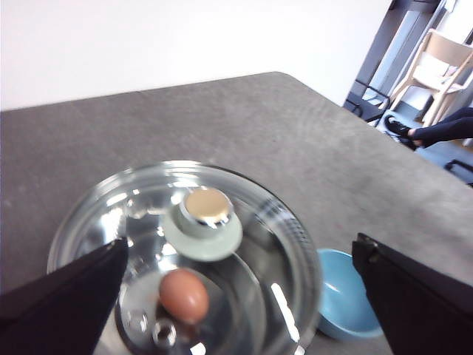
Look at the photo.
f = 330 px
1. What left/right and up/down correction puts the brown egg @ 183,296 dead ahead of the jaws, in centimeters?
Left 5.9 cm and down 15.9 cm
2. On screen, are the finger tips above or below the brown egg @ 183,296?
Above
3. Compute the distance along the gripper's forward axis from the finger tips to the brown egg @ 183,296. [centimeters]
16.1 cm
